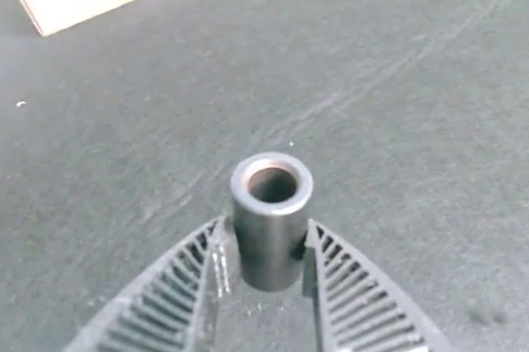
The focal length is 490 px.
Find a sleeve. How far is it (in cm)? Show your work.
Location: (272, 213)
Edge pixels: (232, 221), (308, 221)
Span in pixels = 308 - 232 = 76 px
Actual span ~ 1.8 cm
Distance = focal length * actual span / span in pixels = 490 * 1.8 / 76 = 11.6 cm
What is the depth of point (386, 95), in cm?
32.7
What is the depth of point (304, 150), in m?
0.301
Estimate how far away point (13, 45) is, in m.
0.375
